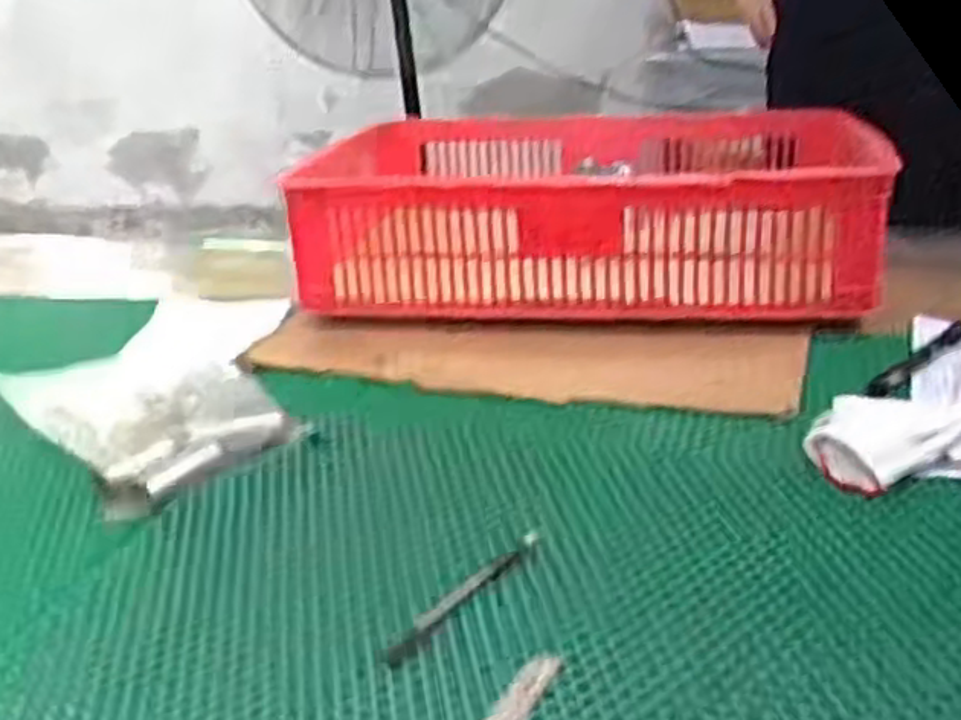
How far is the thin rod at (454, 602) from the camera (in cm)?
66.6
